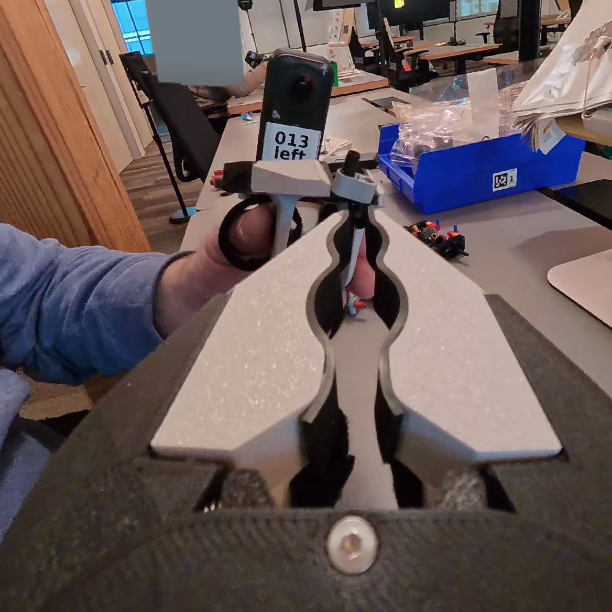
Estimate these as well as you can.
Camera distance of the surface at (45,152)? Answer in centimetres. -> 68.4 cm.
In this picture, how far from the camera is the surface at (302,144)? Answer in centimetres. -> 29.4 cm.
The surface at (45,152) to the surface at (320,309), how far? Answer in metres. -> 0.749 m.
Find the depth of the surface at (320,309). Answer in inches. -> 3.9 in.
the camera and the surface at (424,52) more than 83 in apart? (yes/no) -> Yes.
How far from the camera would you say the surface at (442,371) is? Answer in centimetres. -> 7.6 cm.
